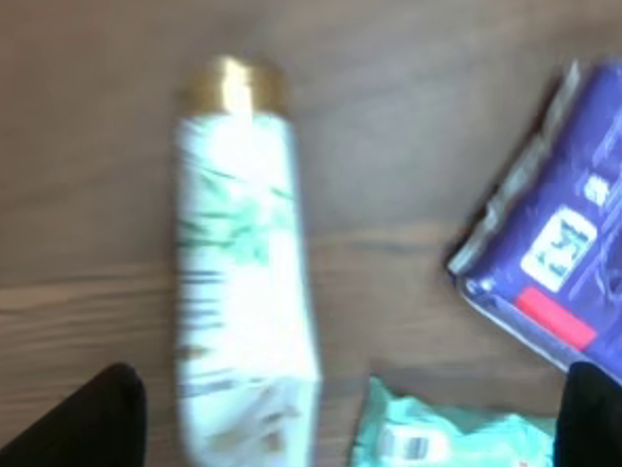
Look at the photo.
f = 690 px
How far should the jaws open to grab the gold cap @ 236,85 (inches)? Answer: Close to 1.0 in.
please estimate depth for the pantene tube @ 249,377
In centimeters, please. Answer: About 30.2 cm from the camera.
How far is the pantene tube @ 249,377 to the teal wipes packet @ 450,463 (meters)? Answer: Just about 0.108 m.
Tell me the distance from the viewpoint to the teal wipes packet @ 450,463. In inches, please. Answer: 12.8 in or so.
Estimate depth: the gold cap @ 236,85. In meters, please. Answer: The gold cap @ 236,85 sits about 0.311 m away.
